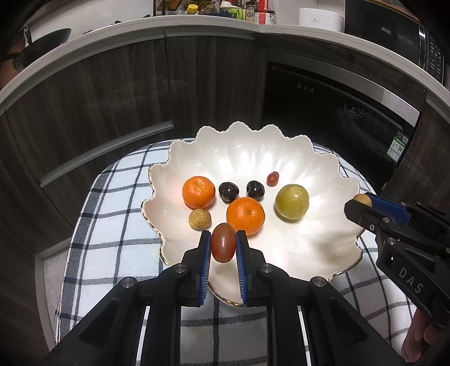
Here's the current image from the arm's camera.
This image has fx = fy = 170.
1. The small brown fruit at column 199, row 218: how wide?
2.8 cm
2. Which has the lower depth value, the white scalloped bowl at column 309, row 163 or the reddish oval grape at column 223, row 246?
the reddish oval grape
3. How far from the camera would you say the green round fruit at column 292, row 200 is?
20.8 cm
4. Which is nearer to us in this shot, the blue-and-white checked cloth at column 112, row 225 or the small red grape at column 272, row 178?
the blue-and-white checked cloth
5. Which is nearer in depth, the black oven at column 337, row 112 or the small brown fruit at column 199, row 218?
the small brown fruit
